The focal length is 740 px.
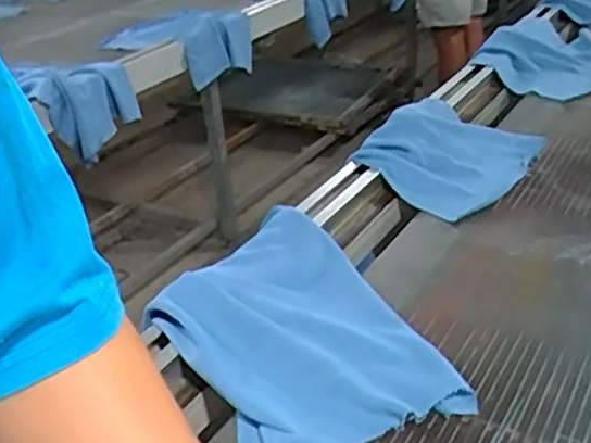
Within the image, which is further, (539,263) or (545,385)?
(539,263)

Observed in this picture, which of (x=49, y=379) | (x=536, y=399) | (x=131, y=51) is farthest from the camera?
(x=131, y=51)

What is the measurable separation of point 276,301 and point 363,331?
8.9 cm

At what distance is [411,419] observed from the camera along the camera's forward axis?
59.7 centimetres

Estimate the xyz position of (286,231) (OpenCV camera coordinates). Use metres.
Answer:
(-0.010, 0.011, 0.821)

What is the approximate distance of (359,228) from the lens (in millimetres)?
911

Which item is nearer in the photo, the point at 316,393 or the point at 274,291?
the point at 316,393

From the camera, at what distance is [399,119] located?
3.604 ft

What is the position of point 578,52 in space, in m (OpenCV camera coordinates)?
(0.573, -0.342, 1.508)

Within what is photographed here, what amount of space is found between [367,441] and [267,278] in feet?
0.719

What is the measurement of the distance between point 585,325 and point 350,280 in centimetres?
24.1

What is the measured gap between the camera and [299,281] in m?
0.747

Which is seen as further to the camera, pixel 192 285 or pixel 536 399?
pixel 192 285

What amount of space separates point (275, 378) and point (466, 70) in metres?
0.964

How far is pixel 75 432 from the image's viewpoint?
1.115 feet

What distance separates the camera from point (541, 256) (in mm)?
821

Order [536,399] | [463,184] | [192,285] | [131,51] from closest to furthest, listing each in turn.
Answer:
[536,399] → [192,285] → [463,184] → [131,51]

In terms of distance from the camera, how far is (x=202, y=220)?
2.491m

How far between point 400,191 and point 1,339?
2.291 feet

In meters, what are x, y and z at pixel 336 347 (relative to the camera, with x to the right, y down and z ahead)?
(0.037, 0.114, 0.663)

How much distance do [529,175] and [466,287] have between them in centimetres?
24.3

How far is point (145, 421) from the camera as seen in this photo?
0.347 metres

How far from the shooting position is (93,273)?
0.362 meters
